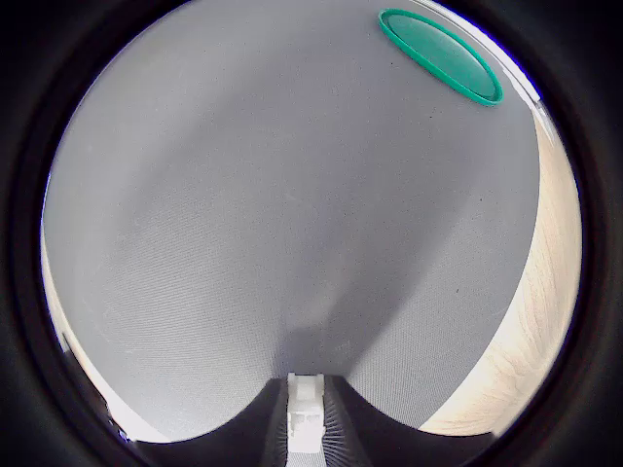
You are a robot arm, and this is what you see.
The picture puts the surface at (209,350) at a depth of 7.7 cm.
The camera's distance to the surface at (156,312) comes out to 7.6 cm.
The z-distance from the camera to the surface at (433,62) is 8.4 cm.
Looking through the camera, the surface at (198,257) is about 7.8 cm away.
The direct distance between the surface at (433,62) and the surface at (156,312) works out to 15.8 cm.
